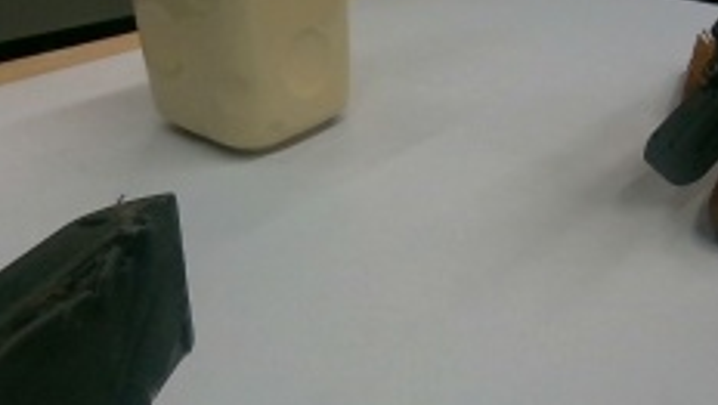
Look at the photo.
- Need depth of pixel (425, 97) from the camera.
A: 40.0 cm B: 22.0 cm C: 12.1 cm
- A: 40.0 cm
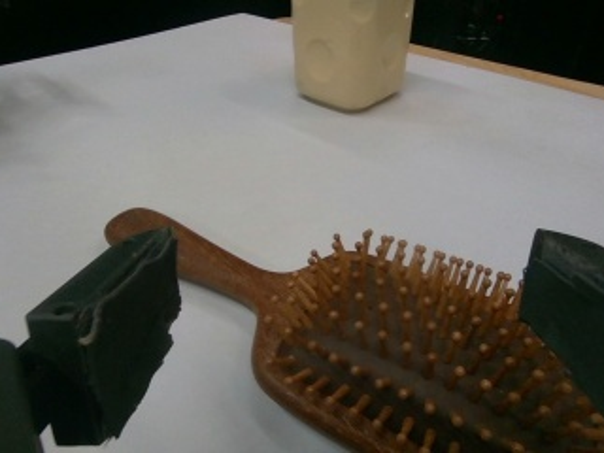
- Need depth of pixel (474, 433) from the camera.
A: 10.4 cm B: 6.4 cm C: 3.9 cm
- A: 10.4 cm
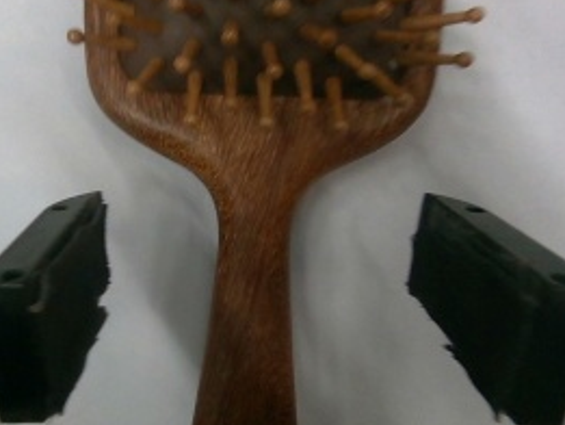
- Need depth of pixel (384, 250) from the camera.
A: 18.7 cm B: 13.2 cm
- B: 13.2 cm
